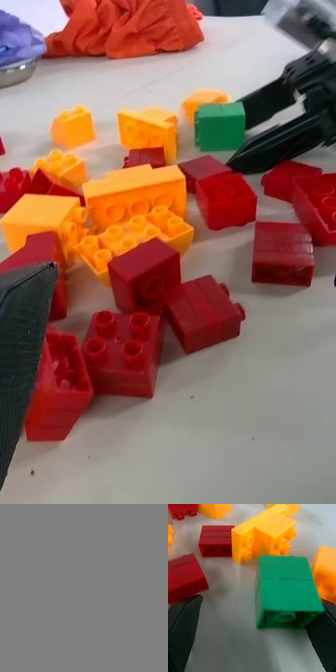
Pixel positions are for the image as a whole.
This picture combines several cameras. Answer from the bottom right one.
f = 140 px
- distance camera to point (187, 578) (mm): 92
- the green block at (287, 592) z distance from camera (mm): 76
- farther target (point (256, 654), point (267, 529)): point (267, 529)
